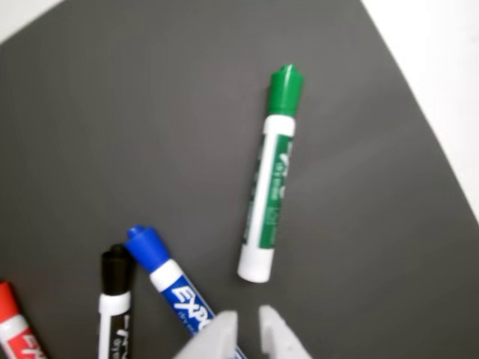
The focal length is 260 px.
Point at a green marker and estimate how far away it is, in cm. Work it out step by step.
Location: (269, 180)
Edge pixels: (252, 282), (289, 64)
Size in pixels = sqrt((289 - 252)^2 + (282 - 64)^2) = 221 px
Physical size: about 13.2 cm
Depth = focal length * physical size / size in pixels = 260 * 13.2 / 221 = 15.5 cm
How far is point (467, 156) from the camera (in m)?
0.163
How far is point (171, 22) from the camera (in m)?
0.172
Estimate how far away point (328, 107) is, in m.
0.168
